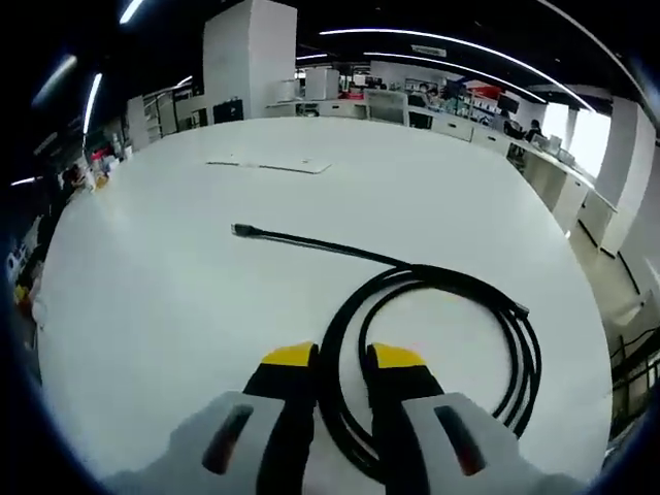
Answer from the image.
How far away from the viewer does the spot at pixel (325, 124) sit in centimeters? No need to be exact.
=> 71
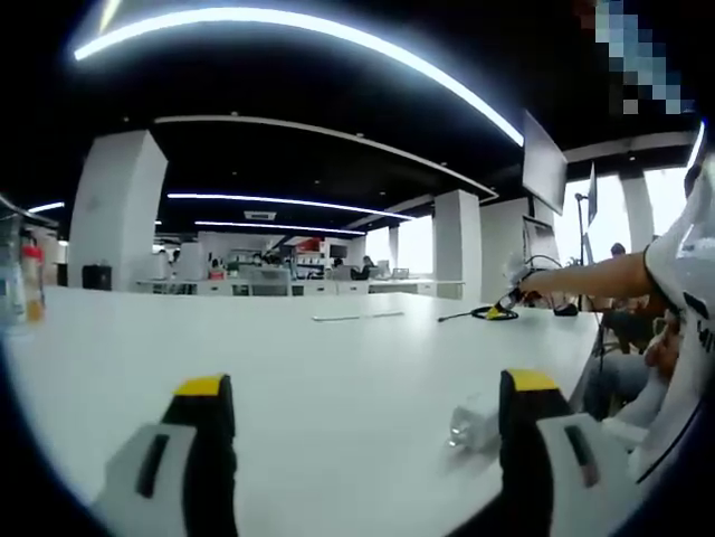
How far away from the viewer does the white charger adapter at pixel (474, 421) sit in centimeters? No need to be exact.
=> 13
